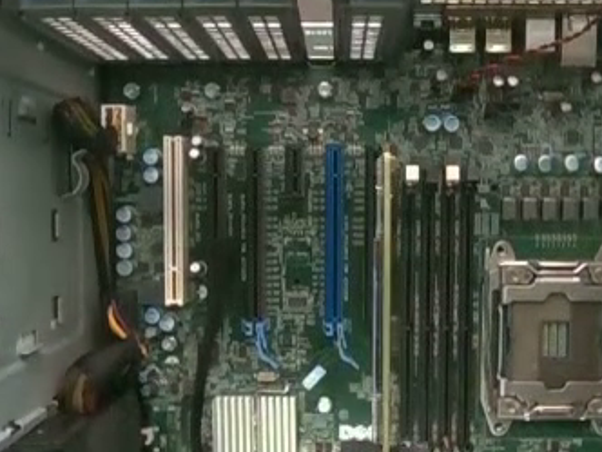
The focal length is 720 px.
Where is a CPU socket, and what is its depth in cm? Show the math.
Pixel: (548, 311)
Endpoints: (552, 262), (552, 420)
Apparent span = 420 - 262 = 158 px
Physical span ≈ 8.3 cm
Depth = focal length · physical span / apparent span = 720 · 8.3 / 158 = 37.8 cm
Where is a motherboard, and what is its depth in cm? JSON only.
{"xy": [446, 229], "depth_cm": 37.2}
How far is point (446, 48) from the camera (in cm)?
36.7
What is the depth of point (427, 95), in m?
0.370
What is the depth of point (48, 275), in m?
0.311
